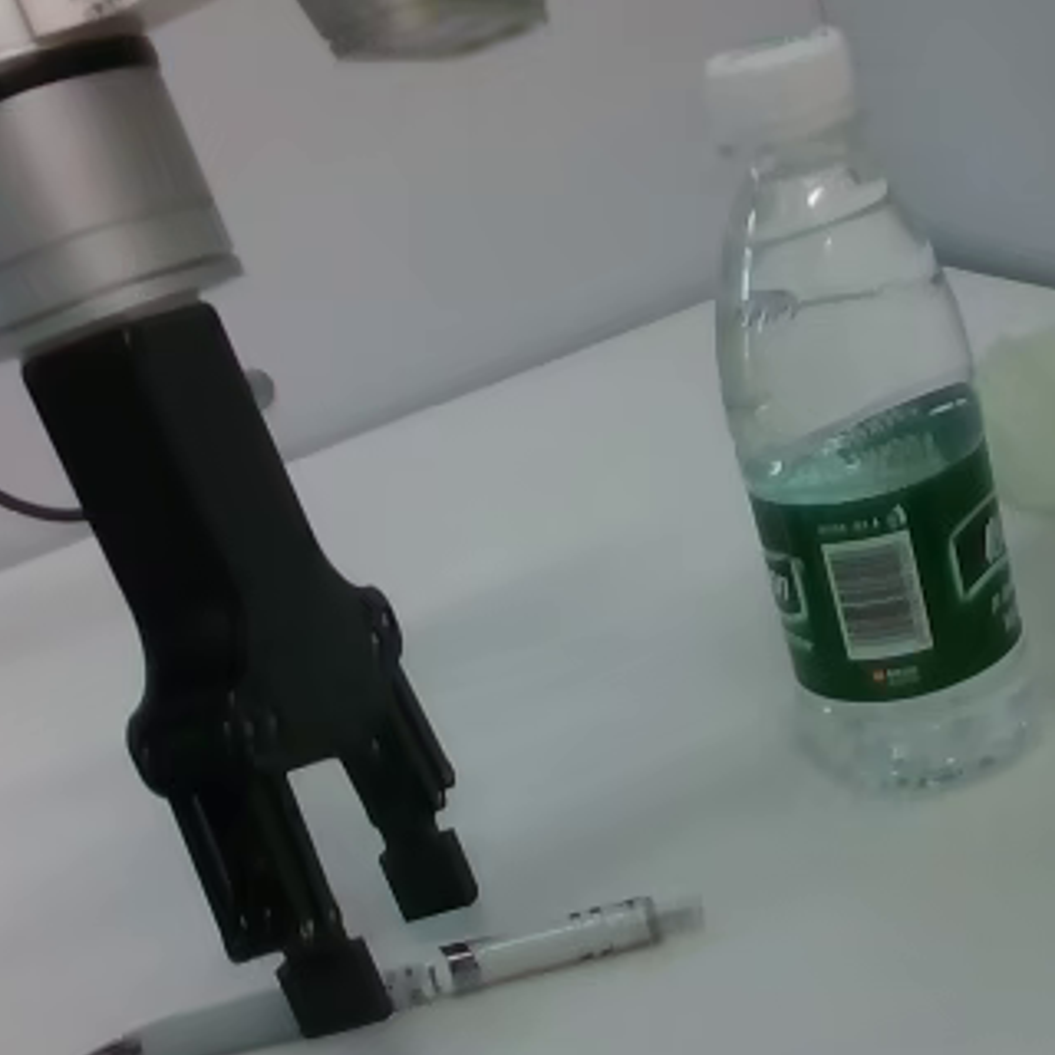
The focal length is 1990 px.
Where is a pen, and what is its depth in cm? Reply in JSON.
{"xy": [245, 1023], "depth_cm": 46.9}
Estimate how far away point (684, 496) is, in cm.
73.6
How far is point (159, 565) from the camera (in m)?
0.405
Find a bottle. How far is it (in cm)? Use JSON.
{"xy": [845, 364], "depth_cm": 45.3}
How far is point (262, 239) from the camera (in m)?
0.858
